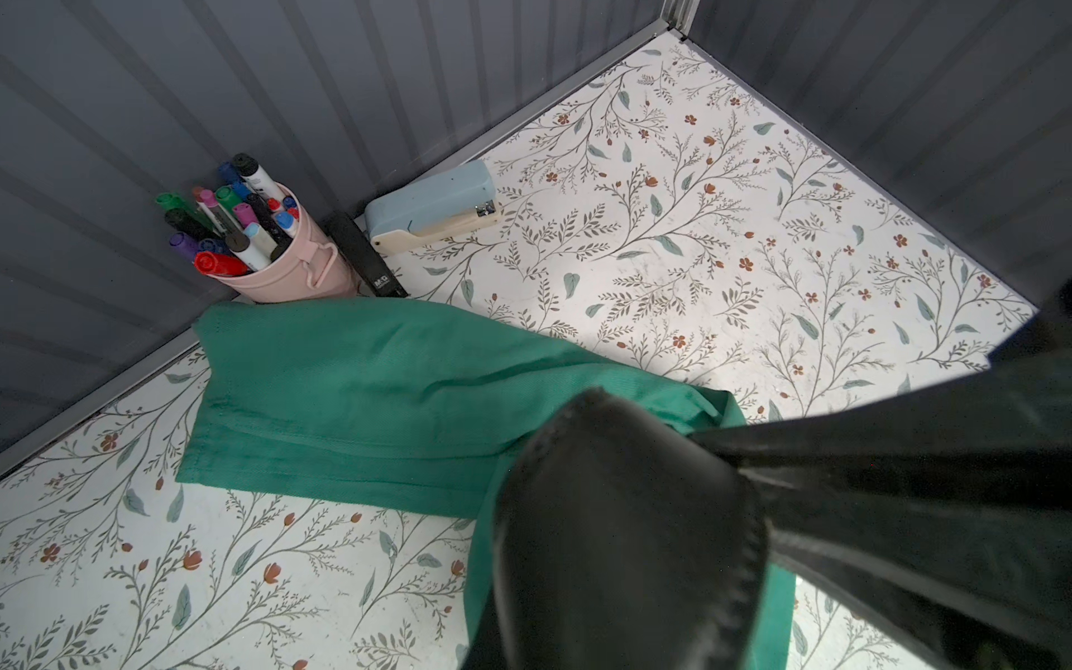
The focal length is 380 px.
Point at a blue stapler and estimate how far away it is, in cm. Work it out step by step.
Pixel: (444, 205)
Opposite edges: (367, 230), (494, 189)
Apparent span = sqrt((494 - 367)^2 + (230 - 189)^2) = 133 px
Physical span: about 14.2 cm
Depth = focal length * physical span / apparent span = 380 * 14.2 / 133 = 40.6 cm
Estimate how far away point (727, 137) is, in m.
0.507
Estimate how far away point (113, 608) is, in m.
0.324
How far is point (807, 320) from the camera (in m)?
0.424
